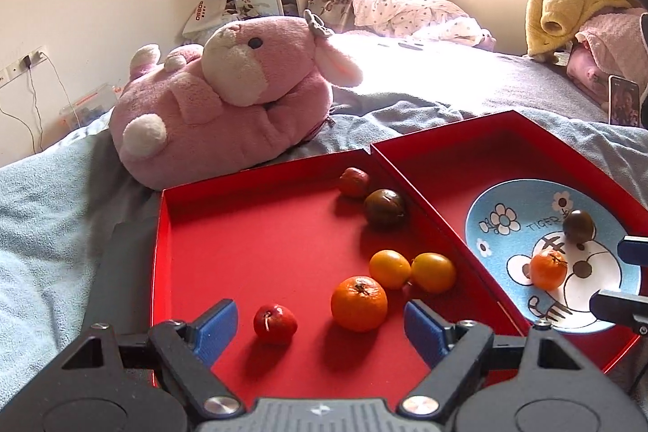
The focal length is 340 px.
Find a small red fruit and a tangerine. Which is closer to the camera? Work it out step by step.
Small red fruit: pixel (275, 324), depth ≈ 22.1 cm
Tangerine: pixel (548, 270), depth ≈ 25.1 cm
Depths: 22.1 < 25.1
Answer: small red fruit
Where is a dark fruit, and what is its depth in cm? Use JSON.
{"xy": [578, 226], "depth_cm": 28.0}
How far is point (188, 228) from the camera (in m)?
0.336
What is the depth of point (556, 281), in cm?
24.8
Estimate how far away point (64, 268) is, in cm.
32.4
